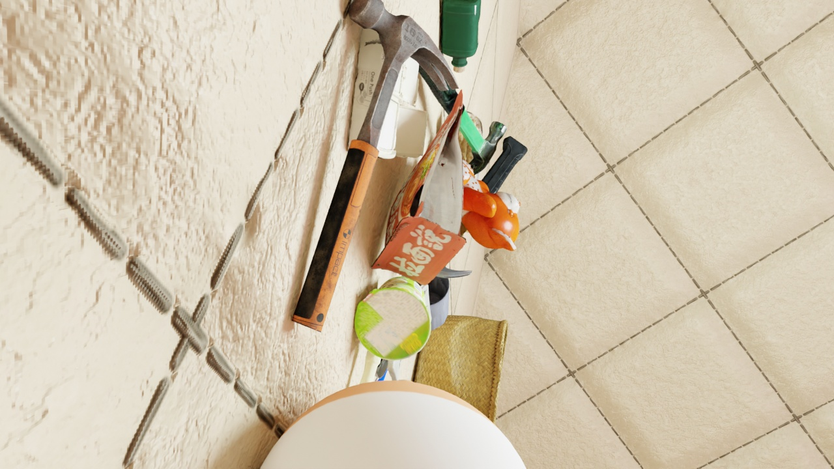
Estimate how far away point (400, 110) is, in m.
0.671
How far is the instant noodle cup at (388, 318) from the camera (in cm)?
81.2
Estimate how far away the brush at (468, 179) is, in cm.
118.7
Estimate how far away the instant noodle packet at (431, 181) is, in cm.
79.7
